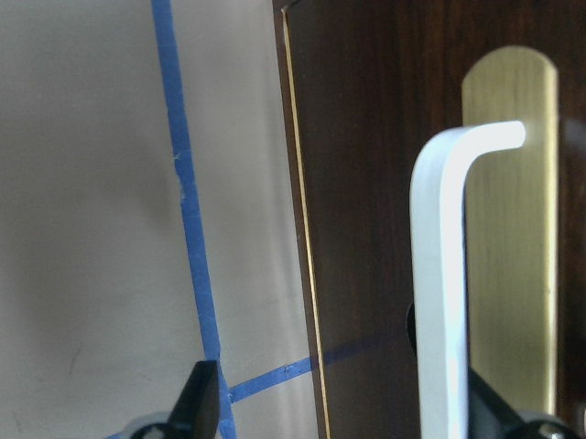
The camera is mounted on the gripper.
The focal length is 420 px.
Query: Estimate the left/right move needed to align the gripper with the brass plate near x=511, y=189. In cm, please. No need to be exact.
Result: right by 5
